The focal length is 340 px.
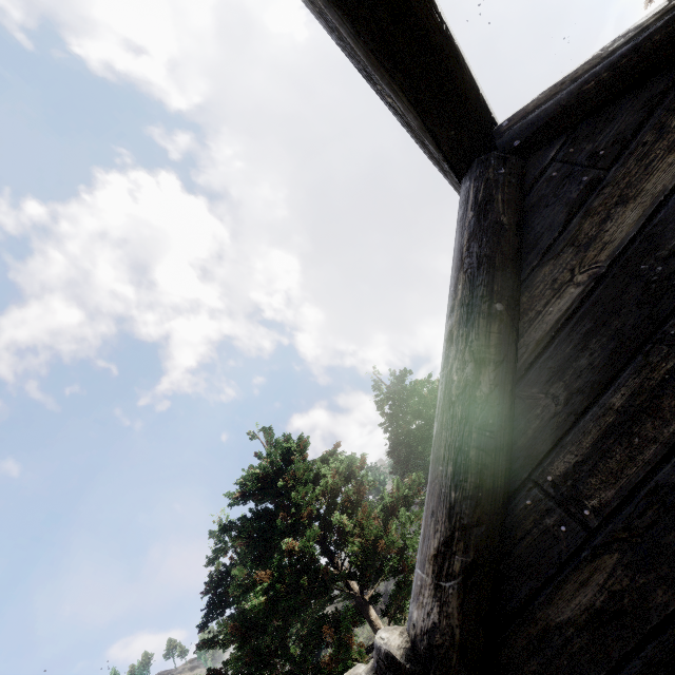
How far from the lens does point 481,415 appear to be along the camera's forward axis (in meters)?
1.67

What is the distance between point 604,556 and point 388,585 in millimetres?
46405

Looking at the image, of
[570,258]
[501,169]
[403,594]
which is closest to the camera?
[570,258]

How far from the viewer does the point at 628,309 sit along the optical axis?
154cm

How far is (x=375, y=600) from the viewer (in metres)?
8.27

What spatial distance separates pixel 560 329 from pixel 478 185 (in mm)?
968

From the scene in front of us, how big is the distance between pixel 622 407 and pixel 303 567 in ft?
25.4

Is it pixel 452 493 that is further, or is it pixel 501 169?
pixel 501 169

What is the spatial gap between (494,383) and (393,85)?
159cm

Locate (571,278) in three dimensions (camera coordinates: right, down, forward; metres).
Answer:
(1.19, -0.30, 1.71)

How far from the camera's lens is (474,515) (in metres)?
1.57

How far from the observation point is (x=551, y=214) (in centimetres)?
186

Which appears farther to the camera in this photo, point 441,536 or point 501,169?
point 501,169

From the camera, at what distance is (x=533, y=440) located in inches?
64.4

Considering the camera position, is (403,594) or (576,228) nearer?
(576,228)

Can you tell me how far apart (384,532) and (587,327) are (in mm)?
7587

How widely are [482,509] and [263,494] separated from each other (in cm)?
879

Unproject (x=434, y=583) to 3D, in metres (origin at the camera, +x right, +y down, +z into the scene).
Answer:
(0.45, 1.14, 1.56)

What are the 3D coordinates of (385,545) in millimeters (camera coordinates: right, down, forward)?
(967, 4197, 6801)

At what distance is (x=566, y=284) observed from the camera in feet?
5.64

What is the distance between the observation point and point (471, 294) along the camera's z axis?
184 centimetres

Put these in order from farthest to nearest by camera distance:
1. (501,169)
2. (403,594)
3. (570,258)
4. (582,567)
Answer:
(403,594) → (501,169) → (570,258) → (582,567)

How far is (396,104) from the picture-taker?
1.83 metres
